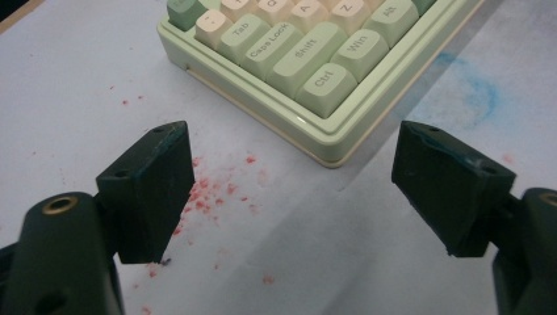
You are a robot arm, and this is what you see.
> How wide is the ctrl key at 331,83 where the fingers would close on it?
1.6 cm
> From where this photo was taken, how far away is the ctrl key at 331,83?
11.9 cm
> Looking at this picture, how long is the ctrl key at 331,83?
2.3 cm
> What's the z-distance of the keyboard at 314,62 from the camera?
12.8 cm
